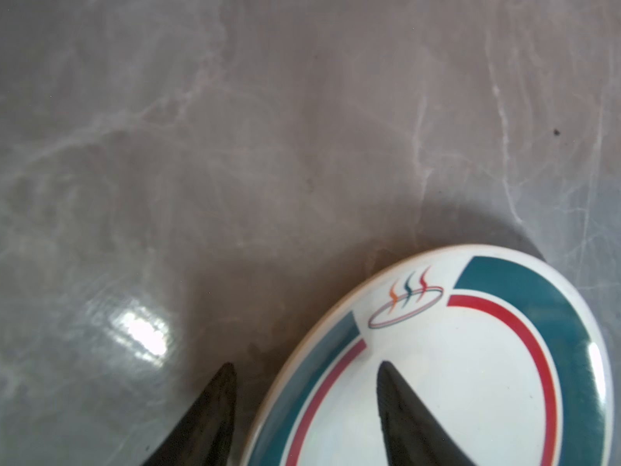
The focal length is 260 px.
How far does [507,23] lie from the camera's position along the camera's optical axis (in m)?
0.116

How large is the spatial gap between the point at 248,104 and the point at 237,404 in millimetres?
89

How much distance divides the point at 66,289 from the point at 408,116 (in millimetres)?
134

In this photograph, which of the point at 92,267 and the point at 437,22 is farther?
the point at 437,22

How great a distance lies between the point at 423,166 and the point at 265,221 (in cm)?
7.0

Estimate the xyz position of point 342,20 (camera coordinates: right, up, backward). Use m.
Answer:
(0.012, 0.074, -0.096)

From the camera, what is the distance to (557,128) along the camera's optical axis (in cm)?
12.9

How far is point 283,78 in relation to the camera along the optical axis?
92mm

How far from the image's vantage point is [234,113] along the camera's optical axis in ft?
0.292

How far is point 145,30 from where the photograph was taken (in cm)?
8.0

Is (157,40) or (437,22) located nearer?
(157,40)

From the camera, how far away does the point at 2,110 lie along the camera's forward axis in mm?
73

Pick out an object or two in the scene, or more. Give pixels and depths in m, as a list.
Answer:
- white plate [469, 363]: 0.120 m

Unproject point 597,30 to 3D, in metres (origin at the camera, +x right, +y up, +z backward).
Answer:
(0.145, 0.096, -0.131)

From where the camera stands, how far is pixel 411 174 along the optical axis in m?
0.109

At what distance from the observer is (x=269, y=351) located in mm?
99

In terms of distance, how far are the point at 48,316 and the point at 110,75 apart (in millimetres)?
72
